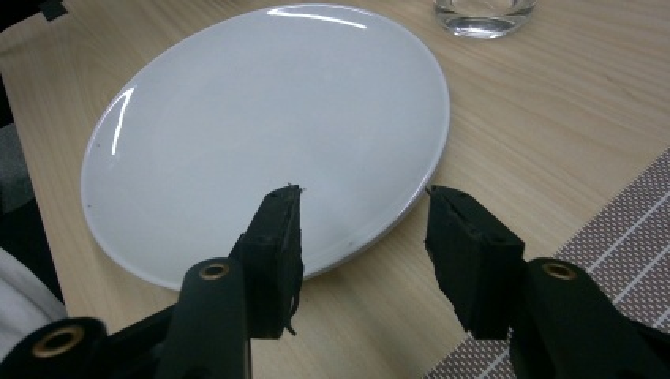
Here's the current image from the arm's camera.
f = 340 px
Work out how far point x=392, y=330 is from the camera's viewpoint. Use cm. Tell me briefly.
Answer: From where the picture was taken, point x=392, y=330 is about 13.9 centimetres away.
What's the camera's distance to point x=217, y=221 in cm? Tell me briefly.
Answer: Point x=217, y=221 appears at a camera distance of 17.6 centimetres.
Camera-to-point x=158, y=237 range in cm? Tell me briefly.
Answer: The camera sees point x=158, y=237 at a depth of 16.6 centimetres.
What's the depth to point x=109, y=262 in cm? Tell me briefly.
Answer: The camera sees point x=109, y=262 at a depth of 17.9 centimetres.
